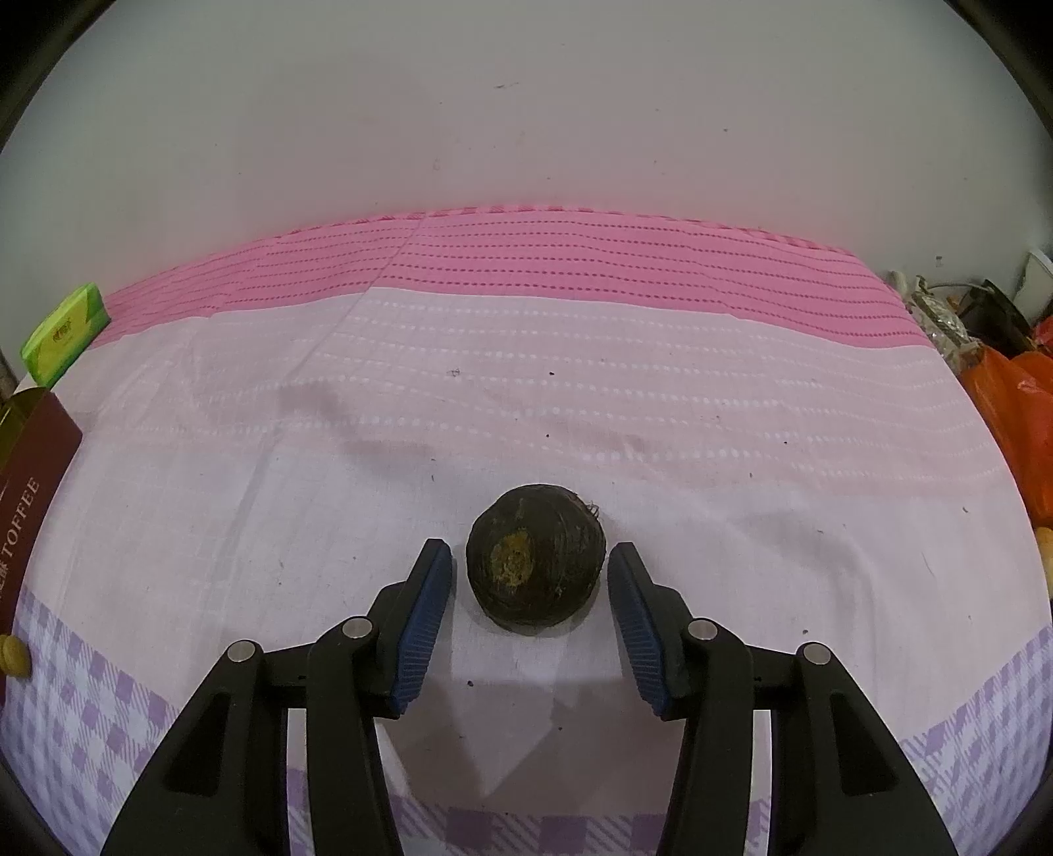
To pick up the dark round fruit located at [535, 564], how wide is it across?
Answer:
About 3.7 centimeters.
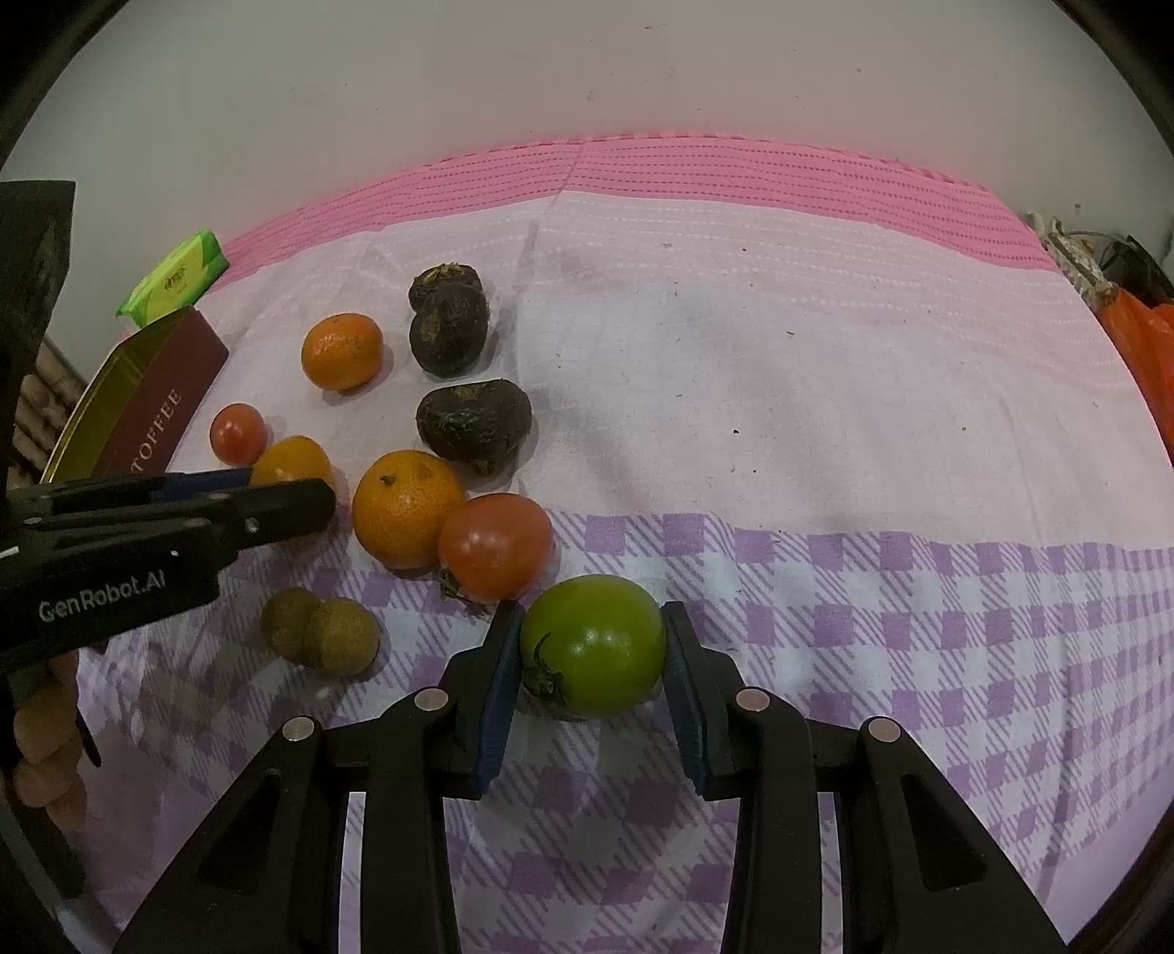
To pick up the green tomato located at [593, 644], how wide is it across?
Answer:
About 3.4 centimeters.
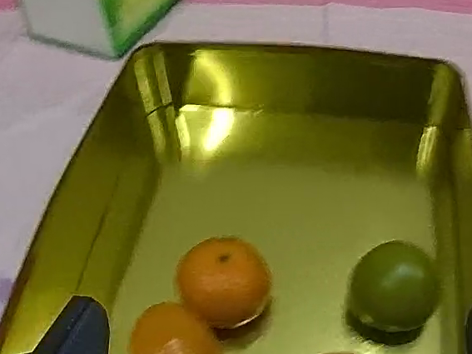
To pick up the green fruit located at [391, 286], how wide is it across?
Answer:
About 3.6 centimeters.
